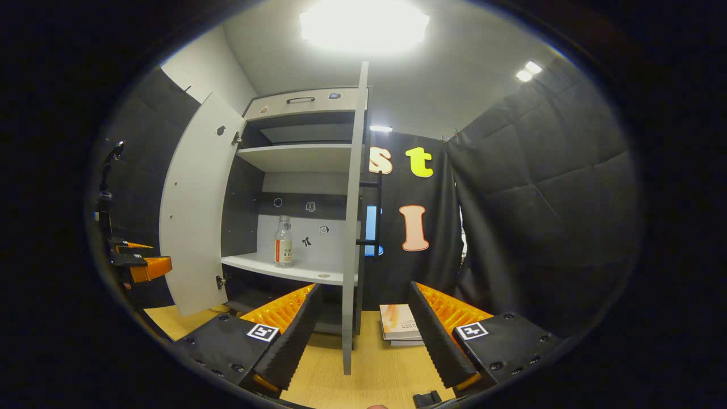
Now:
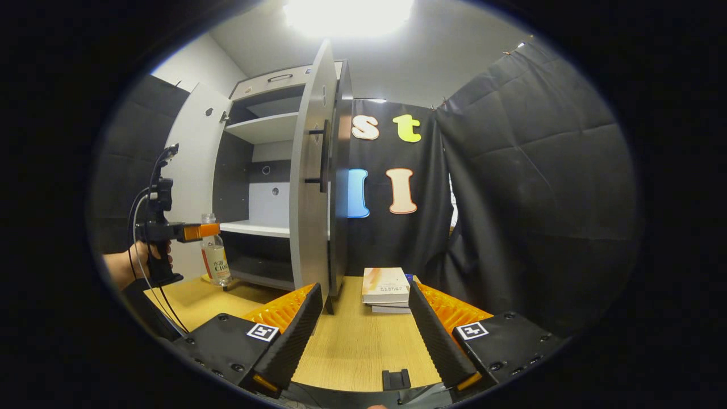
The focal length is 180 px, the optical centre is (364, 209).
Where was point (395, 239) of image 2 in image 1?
[408, 275]
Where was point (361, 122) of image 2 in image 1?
[375, 155]
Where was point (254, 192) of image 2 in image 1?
[263, 225]
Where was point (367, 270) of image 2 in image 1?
[383, 307]
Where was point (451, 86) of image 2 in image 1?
[461, 117]
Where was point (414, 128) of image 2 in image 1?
[426, 162]
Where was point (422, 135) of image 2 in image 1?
[434, 170]
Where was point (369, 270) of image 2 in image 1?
[385, 307]
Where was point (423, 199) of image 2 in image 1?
[435, 236]
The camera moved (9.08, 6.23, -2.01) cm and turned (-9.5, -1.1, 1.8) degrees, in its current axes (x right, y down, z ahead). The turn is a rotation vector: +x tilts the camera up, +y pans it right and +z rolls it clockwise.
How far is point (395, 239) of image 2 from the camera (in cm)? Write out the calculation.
Match in image 1: (408, 275)
Lens distortion: too large to triangulate
Depth by eye ≈ 98.7 cm
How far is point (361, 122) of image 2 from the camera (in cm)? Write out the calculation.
Match in image 1: (375, 155)
Lens distortion: too large to triangulate
Depth by eye ≈ 100.6 cm
